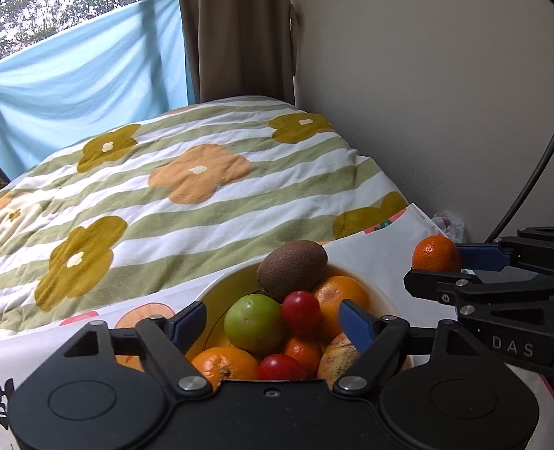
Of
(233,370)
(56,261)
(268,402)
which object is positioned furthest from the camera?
(56,261)

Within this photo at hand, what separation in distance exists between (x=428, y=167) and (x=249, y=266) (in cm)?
74.8

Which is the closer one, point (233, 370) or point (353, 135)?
point (233, 370)

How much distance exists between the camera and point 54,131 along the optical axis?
3.262ft

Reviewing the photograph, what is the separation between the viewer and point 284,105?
1.097 m

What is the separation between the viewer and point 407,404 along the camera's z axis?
1.86 inches

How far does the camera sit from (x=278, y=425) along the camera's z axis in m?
0.046

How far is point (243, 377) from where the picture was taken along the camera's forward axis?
16.3cm

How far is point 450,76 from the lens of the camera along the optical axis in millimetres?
549

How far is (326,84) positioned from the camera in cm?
105.7

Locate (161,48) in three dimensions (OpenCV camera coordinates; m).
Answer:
(-0.571, -0.899, 1.061)

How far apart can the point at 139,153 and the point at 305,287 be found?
83.3 cm

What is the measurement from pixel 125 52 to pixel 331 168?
1.163m

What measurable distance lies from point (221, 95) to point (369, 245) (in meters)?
1.198

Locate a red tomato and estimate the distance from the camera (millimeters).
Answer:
[301, 312], 195 millimeters

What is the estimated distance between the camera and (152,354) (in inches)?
2.77

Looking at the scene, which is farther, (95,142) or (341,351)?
(95,142)

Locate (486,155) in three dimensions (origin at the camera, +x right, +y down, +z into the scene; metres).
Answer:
(0.556, -0.196, 0.544)
